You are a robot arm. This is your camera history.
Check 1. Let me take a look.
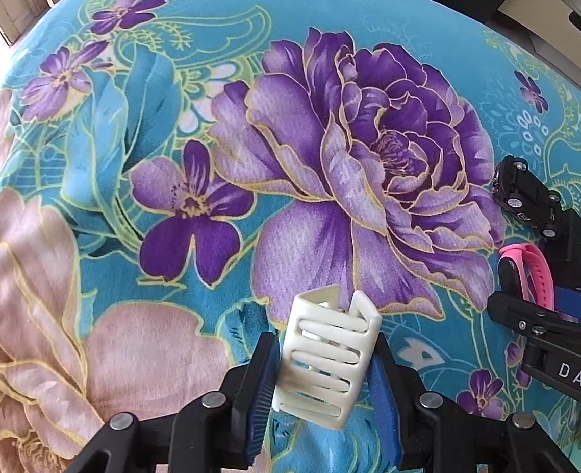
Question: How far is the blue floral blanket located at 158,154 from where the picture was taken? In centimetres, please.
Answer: 15.5 cm

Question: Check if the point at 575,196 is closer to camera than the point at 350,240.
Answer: no

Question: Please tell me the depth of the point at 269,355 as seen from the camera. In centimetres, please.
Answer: 9.7 cm

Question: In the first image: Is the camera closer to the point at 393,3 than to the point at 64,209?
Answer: no

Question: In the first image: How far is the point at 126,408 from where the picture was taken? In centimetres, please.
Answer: 12.6 cm

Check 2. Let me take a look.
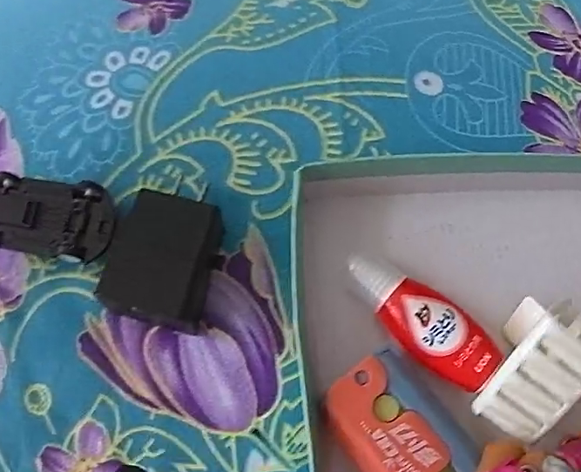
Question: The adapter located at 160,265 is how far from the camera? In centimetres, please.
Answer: 20.9 cm

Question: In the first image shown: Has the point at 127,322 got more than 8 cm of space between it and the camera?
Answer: yes

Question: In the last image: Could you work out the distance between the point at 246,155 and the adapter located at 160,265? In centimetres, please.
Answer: 7.2 cm

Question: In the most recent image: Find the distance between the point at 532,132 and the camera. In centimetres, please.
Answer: 25.6 cm

